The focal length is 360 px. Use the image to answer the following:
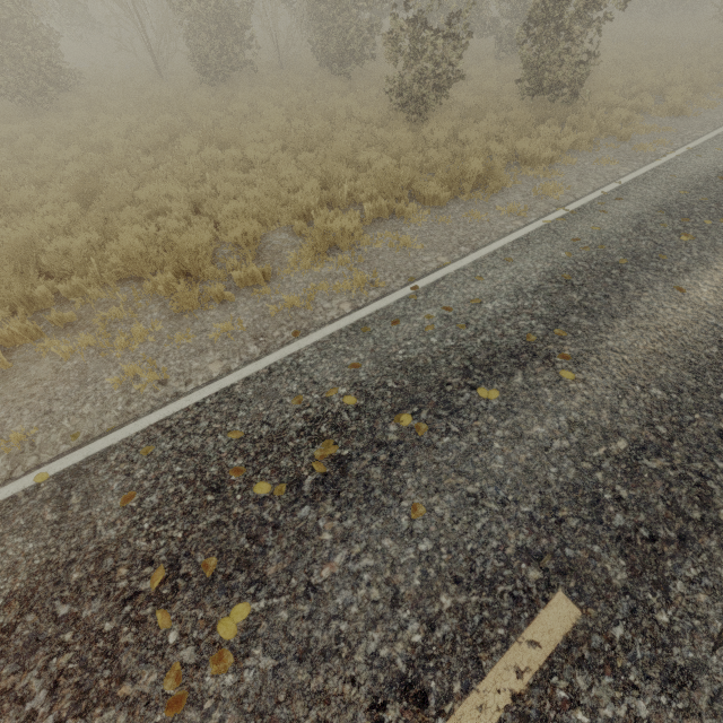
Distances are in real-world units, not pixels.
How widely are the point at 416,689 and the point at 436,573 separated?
2.24 feet

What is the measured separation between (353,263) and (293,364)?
2567mm

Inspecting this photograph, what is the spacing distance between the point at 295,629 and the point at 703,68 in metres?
22.8

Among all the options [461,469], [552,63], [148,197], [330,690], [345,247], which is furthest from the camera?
[552,63]

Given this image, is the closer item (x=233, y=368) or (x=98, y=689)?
(x=98, y=689)

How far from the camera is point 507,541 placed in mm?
2842

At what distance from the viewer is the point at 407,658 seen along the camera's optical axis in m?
2.38

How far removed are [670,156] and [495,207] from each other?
4894mm

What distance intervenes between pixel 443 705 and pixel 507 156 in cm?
1035

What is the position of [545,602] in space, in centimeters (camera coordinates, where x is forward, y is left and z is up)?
(256, -130, -171)

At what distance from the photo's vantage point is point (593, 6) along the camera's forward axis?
960 cm

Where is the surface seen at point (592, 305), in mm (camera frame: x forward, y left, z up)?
(4777, -3053, 739)

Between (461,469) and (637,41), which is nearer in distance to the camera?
(461,469)

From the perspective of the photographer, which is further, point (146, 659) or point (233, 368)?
point (233, 368)

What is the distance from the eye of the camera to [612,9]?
1038 inches

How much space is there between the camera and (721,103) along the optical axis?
38.8ft

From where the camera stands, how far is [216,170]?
9781mm

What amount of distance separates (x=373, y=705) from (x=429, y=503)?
1.35 m

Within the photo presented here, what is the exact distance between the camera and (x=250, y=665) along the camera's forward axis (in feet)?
7.86

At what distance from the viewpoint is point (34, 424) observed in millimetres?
4156

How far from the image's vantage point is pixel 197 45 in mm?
15305

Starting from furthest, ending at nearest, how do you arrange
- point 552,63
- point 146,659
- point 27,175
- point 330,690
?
point 552,63
point 27,175
point 146,659
point 330,690

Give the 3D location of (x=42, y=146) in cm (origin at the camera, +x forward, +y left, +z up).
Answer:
(1020, 900, 607)
